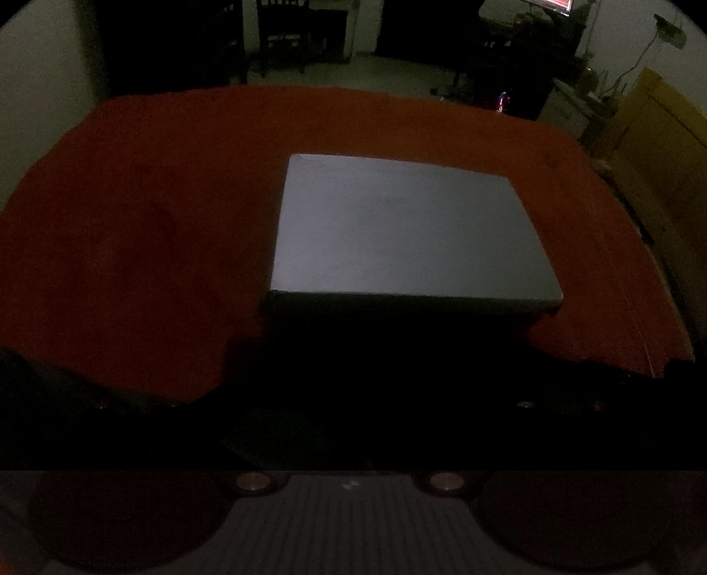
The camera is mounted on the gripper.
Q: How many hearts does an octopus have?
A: An octopus has three hearts.
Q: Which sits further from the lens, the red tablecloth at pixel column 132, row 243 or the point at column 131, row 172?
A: point at column 131, row 172
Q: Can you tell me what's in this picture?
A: A pale grey, box-like object sits on a wide surface covered in reddish-orange cloth in a dim room, with chairs and a lit screen in the background.
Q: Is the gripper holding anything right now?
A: No, it doesn't appear to be holding anything.
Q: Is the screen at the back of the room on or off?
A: It's on.
